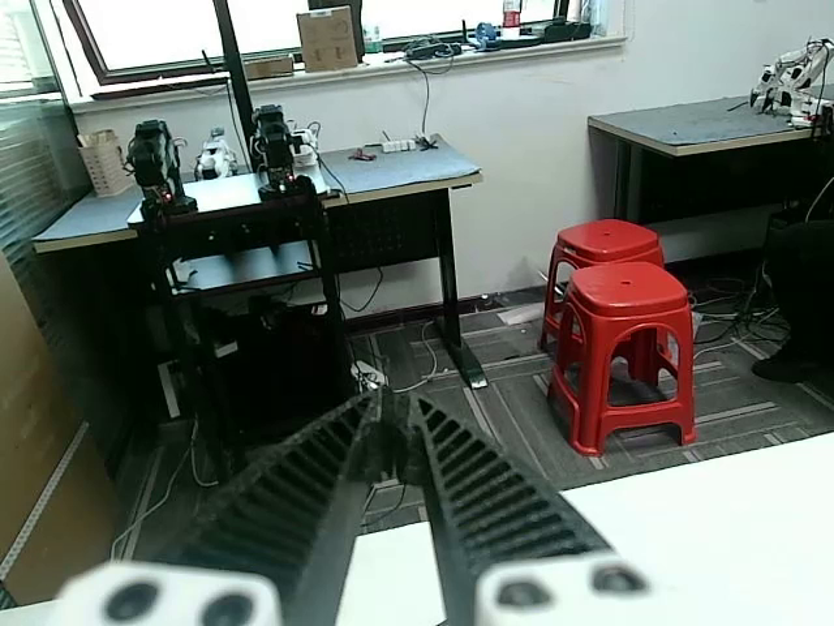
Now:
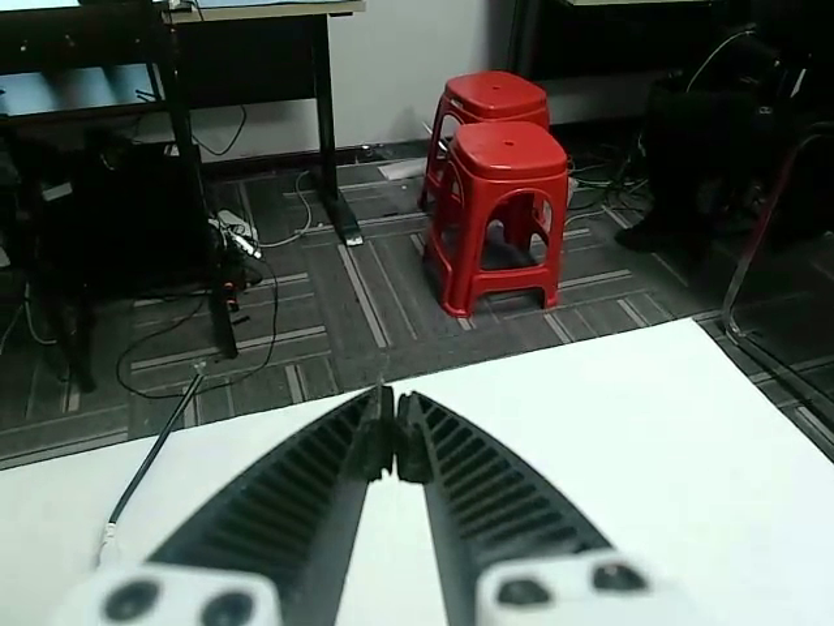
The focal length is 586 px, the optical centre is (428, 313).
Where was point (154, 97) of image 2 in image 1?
[312, 266]
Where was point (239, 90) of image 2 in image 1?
[374, 256]
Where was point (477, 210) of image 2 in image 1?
[599, 347]
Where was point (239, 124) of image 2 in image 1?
[375, 284]
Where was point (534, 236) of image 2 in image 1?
[662, 371]
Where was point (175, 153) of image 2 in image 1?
[321, 312]
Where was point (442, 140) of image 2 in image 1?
[558, 285]
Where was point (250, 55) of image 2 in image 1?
[385, 227]
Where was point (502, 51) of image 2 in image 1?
[609, 201]
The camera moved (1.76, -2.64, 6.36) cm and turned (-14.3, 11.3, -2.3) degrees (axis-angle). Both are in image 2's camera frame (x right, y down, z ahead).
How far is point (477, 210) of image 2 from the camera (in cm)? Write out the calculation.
In image 1: (599, 347)
Lens distortion: small
With the camera's turn undone = (599, 347) rotated by (14.3, -11.3, 2.3) degrees = (482, 205)
Disparity in x = 482 − 477 = 5 px, too small to triangulate
Depth ≈ 149.3 cm
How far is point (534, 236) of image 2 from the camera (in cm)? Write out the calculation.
In image 1: (662, 371)
Lens distortion: small
With the camera's turn undone = (662, 371) rotated by (14.3, -11.3, 2.3) degrees = (537, 231)
Disparity in y = 231 − 236 = -5 px, too small to triangulate
Depth ≈ 193.0 cm
